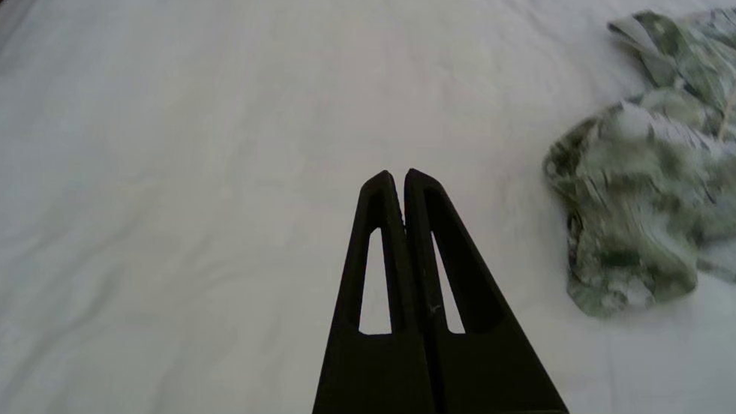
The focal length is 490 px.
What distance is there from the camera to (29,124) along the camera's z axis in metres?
0.403

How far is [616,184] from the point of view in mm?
361

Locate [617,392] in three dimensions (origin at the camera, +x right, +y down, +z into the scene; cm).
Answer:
(18.3, 13.6, 36.0)

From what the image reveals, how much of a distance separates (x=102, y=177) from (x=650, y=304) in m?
0.445

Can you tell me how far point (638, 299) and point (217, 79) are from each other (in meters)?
0.418

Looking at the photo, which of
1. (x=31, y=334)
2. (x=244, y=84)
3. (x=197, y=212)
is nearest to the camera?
(x=31, y=334)

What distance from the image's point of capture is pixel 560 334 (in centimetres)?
38.0

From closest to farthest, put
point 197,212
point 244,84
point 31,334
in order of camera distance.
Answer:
point 31,334 → point 197,212 → point 244,84

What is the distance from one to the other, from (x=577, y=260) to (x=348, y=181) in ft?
0.650

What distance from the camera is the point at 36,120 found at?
16.01 inches

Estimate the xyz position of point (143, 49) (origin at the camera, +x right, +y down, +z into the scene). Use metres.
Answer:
(-0.225, -0.158, 0.482)

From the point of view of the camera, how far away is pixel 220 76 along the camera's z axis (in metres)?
0.480

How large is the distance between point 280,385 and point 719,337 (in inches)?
13.79

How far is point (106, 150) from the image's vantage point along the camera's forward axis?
0.404 metres

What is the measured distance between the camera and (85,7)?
50.2 cm

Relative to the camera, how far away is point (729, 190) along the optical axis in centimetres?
38.6

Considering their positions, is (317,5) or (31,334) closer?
(31,334)

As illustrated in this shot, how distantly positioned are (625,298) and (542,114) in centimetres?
22.6

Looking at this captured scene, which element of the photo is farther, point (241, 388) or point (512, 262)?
point (512, 262)

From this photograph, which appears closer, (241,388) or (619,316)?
(241,388)

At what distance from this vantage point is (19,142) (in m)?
0.392

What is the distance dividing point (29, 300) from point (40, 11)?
324mm

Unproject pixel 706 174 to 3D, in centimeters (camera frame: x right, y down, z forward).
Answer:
(25.3, -2.4, 36.8)
